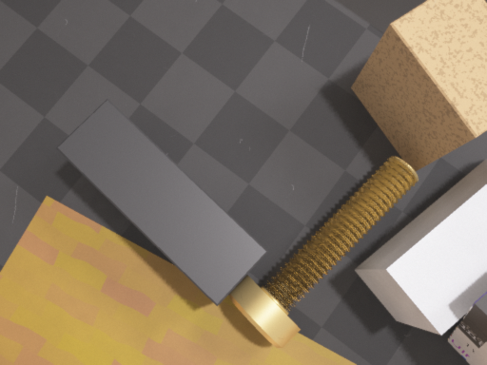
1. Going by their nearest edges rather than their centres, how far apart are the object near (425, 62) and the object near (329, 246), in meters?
0.009
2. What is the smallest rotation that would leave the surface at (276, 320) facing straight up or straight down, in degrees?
17
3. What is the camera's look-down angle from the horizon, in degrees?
80
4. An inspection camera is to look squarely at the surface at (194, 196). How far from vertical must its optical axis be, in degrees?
0
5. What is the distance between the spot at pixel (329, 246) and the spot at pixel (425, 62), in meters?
0.099
